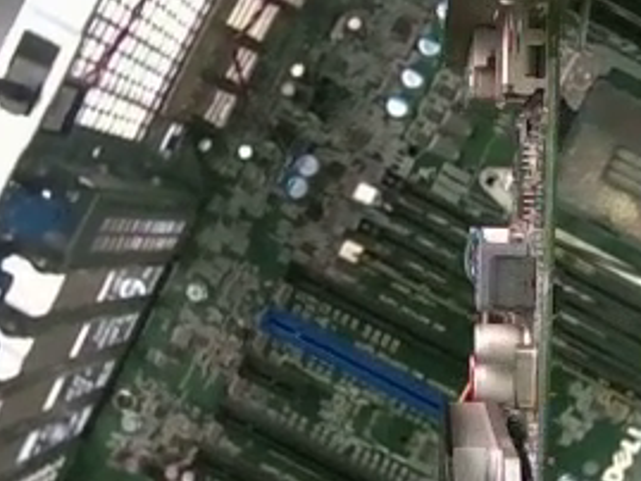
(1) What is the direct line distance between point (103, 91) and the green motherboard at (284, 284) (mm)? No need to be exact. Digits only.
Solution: 112
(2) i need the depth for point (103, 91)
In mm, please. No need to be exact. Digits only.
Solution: 294
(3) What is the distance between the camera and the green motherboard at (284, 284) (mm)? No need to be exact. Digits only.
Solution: 373
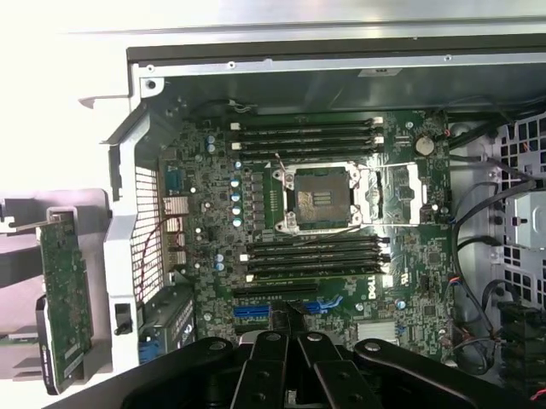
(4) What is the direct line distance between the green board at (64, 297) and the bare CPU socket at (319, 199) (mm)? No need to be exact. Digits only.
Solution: 266
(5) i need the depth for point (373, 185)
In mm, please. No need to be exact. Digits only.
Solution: 357
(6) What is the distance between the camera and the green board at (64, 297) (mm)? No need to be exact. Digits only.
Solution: 312
